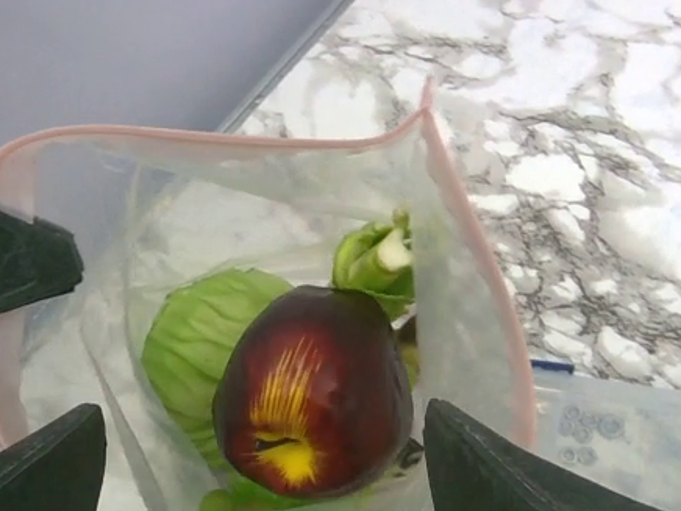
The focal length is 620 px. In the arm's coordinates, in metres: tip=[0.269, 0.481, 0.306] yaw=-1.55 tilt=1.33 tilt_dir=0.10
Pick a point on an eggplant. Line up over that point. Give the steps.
Eggplant: pixel (314, 394)
Where the gripper would land: (329, 470)
Offset right in the image ≈ -0.001 m
Offset up in the image ≈ 0.022 m
Image right, in the arm's axes = (cos(yaw), sin(yaw)) = (cos(-1.55), sin(-1.55)) = (0.021, -1.000)
Image up, in the arm's axes = (-sin(yaw), cos(yaw)) = (1.000, 0.021)
Move = offset right · image right + offset up · image up = -0.001 · (0.021, -1.000) + 0.022 · (1.000, 0.021) = (0.022, 0.001) m
Goal = tip + move = (0.269, 0.481) + (0.022, 0.001) = (0.291, 0.482) m
Distance to move = √(0.022² + 0.001²) = 0.022 m
Lined up to begin with (within 0.02 m)? 0.022 ≥ 0.02, so no
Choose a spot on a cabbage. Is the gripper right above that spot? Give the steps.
Cabbage: pixel (194, 341)
Where the gripper would land: (329, 470)
Offset right in the image ≈ -0.067 m
Offset up in the image ≈ 0.069 m
Image right, in the arm's axes = (cos(yaw), sin(yaw)) = (cos(-1.55), sin(-1.55)) = (0.021, -1.000)
Image up, in the arm's axes = (-sin(yaw), cos(yaw)) = (1.000, 0.021)
Move = offset right · image right + offset up · image up = -0.067 · (0.021, -1.000) + 0.069 · (1.000, 0.021) = (0.068, 0.068) m
Goal = tip + move = (0.269, 0.481) + (0.068, 0.068) = (0.337, 0.549) m
Distance to move = √(0.068² + 0.068²) = 0.096 m
Lined up (within 0.02 m)? 0.096 ≥ 0.02, so no
